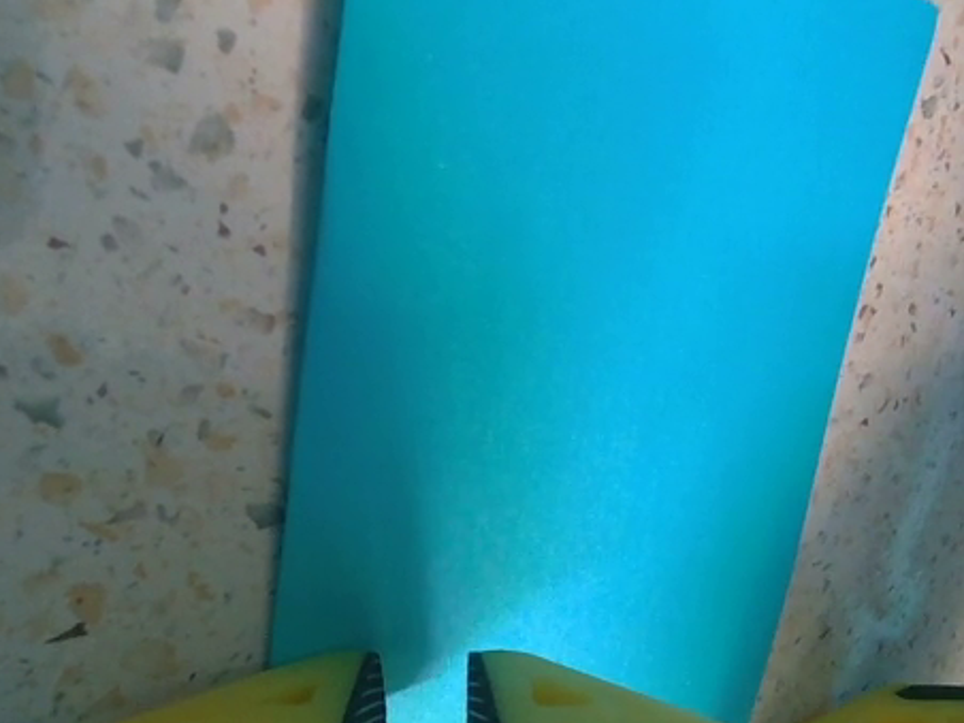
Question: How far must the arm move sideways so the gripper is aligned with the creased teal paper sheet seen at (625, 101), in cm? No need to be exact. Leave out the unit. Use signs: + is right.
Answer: 2

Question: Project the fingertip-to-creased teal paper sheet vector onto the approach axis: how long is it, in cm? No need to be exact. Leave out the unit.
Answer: 3

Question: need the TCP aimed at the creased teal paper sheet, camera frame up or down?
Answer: up

